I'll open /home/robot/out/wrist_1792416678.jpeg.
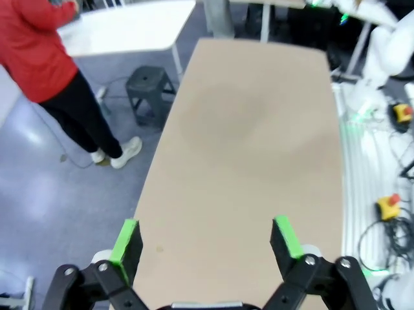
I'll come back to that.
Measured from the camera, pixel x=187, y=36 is 2.5 meters away.
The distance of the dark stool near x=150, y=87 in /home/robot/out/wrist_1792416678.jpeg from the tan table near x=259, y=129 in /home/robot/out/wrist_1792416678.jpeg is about 1.0 meters.
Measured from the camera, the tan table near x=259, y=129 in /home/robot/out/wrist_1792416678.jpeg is 0.7 meters away.
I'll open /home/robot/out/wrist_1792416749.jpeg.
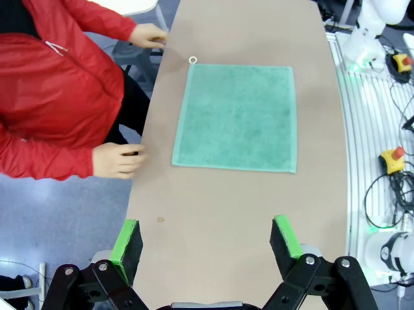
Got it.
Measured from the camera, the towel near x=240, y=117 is 0.7 meters away.
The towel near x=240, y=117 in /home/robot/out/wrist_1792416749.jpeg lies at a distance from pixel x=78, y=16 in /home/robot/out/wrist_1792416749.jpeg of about 0.6 meters.
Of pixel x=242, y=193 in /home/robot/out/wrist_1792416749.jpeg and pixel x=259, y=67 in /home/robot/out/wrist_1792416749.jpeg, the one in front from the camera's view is pixel x=242, y=193 in /home/robot/out/wrist_1792416749.jpeg.
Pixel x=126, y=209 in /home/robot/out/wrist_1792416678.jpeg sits 1.6 meters from the camera.
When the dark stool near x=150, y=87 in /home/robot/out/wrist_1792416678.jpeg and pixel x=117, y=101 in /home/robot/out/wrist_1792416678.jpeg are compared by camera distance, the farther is pixel x=117, y=101 in /home/robot/out/wrist_1792416678.jpeg.
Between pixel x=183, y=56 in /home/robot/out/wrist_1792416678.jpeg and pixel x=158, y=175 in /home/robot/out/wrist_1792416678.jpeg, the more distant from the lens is pixel x=183, y=56 in /home/robot/out/wrist_1792416678.jpeg.
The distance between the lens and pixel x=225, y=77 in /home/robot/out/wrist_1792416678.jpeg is 0.9 meters.
